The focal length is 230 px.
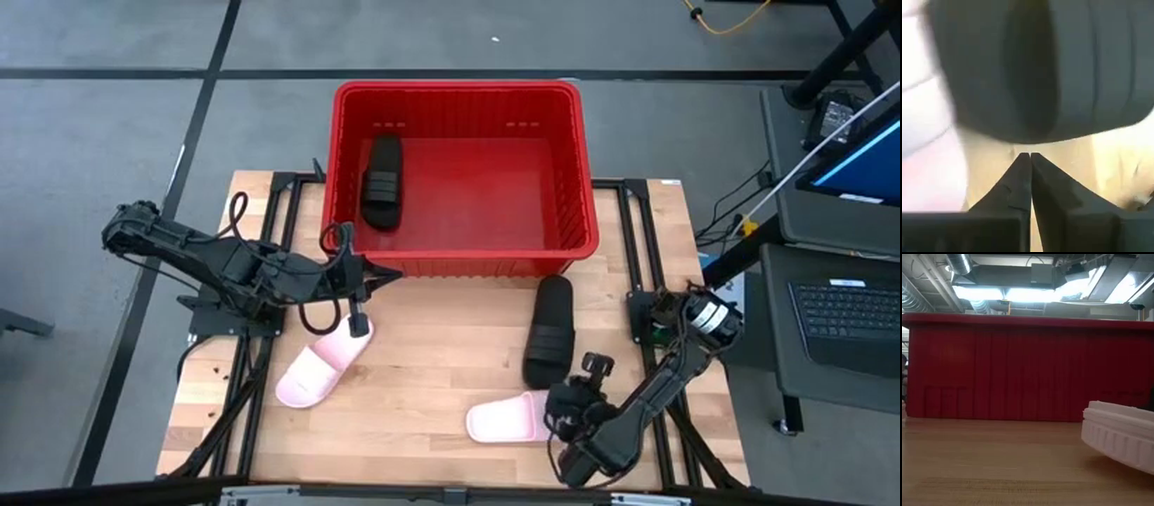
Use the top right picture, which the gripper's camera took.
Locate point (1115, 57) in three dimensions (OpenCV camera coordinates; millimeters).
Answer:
(51, -41, 138)

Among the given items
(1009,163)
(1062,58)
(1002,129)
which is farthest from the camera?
(1009,163)

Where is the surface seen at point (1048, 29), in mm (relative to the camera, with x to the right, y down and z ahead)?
(11, -52, 122)

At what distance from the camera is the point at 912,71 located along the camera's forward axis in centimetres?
13.2

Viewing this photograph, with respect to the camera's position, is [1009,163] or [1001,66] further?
[1009,163]

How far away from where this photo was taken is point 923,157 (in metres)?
0.14

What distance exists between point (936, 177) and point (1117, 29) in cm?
14.6

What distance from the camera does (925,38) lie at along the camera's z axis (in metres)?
0.13

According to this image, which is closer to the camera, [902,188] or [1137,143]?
[902,188]

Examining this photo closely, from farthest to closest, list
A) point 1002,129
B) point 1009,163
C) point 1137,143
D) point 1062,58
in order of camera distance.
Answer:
point 1137,143 → point 1009,163 → point 1002,129 → point 1062,58

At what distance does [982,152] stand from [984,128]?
0.03m

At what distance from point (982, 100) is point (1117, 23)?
0.09 meters

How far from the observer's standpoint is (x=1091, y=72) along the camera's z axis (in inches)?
5.22

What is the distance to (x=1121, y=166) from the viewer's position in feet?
0.96

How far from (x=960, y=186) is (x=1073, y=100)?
0.10 metres

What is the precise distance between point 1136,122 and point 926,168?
15.0cm

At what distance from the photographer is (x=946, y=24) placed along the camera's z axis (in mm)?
123

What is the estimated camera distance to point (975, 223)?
1.38 inches

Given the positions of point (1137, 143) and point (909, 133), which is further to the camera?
point (1137, 143)

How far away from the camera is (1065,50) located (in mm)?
124

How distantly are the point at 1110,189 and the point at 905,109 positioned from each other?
24.8cm

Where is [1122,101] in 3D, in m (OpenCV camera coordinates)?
(0.061, -0.015, 0.150)

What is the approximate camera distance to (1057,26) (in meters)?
0.12
